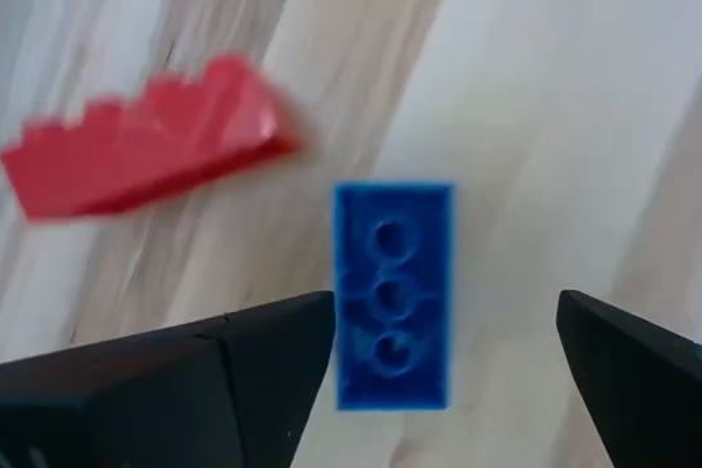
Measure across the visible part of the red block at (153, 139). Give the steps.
Physical size ≈ 7.2 cm
Edges: (16, 190), (276, 95)
Apparent size = √((276 - 16)² + (190 - 95)²) = 277 px
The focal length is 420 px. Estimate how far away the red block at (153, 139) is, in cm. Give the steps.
Distance = focal length · physical size / apparent size = 420 · 7.2 / 277 = 10.9 cm
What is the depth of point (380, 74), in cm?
14.0
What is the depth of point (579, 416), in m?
0.158
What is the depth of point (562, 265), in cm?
15.1
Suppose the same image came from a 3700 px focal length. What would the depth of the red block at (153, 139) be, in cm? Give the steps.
Distance = focal length · physical size / apparent size = 3700 · 7.2 / 277 = 96.2 cm
